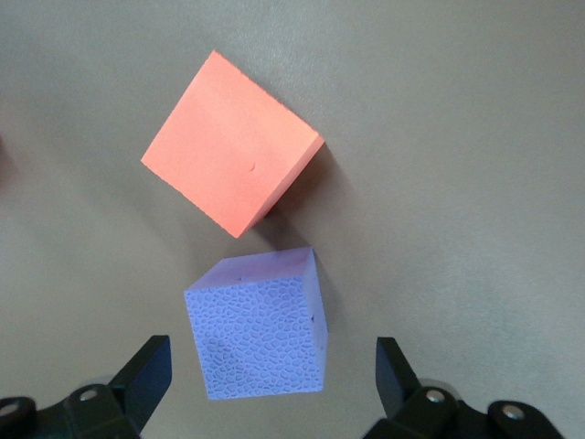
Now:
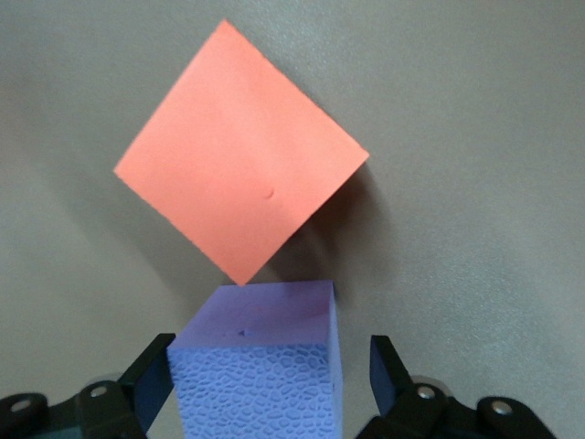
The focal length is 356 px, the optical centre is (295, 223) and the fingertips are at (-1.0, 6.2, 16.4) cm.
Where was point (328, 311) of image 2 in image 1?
[306, 261]
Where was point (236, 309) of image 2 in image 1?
[236, 268]
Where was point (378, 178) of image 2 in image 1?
[340, 161]
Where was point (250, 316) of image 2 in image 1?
[246, 270]
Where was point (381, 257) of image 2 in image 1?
[348, 225]
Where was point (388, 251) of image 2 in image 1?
[354, 219]
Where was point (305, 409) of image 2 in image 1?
[290, 330]
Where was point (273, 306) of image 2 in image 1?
[265, 264]
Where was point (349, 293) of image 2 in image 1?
[326, 256]
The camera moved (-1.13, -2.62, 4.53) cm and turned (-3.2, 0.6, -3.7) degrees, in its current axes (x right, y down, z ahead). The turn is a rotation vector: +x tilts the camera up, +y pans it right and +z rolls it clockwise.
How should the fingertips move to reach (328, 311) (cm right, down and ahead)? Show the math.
Match in image 1: (306, 261)
Lens distortion: small
Corrected for the turn = (306, 261) rotated by (3.2, -0.6, 3.7) degrees = (300, 242)
Parallax in y = 242 − 311 = -69 px
Pixels from centre = 242 − 223 = 19 px
Depth = (focal length × move down − pixels from centre × move ahead) ÷ parallax = (356 × (-2.62) − 19 × 4.53) ÷ (-69) = (-932.72 − 86.07) ÷ (-69) = -1018.79 ÷ (-69) = 14.8 cm
Right of the camera = (x − centre x) × depth ÷ focal length = (328 − 295) × 14.8 ÷ 356 = 1.4 cm
Down from the camera = (y − centre y) × depth ÷ focal length = (311 − 223) × 14.8 ÷ 356 = 3.7 cm
Offset = (right, down, depth) − fingertips = (1.4, 3.7, 14.8) − (-1.0, 6.2, 16.4) = (2.4, -2.5, -1.6) cm
Between the fingers? no
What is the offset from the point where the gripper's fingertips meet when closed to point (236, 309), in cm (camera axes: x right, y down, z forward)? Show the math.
Match in image 1: (236, 268)
Lens distortion: small
Corrected for the turn = (236, 268) rotated by (3.2, -0.6, 3.7) degrees = (230, 244)
Parallax in y = 244 − 309 = -65 px
Pixels from centre = 244 − 223 = 21 px
Depth = (focal length × move down − pixels from centre × move ahead) ÷ parallax = (356 × (-2.62) − 21 × 4.53) ÷ (-65) = (-932.72 − 95.13) ÷ (-65) = -1027.85 ÷ (-65) = 15.8 cm
Right of the camera = (x − centre x) × depth ÷ focal length = (236 − 295) × 15.8 ÷ 356 = -2.6 cm
Down from the camera = (y − centre y) × depth ÷ focal length = (309 − 223) × 15.8 ÷ 356 = 3.8 cm
Offset = (right, down, depth) − fingertips = (-2.6, 3.8, 15.8) − (-1.0, 6.2, 16.4) = (-1.6, -2.4, -0.6) cm
Between the fingers? no
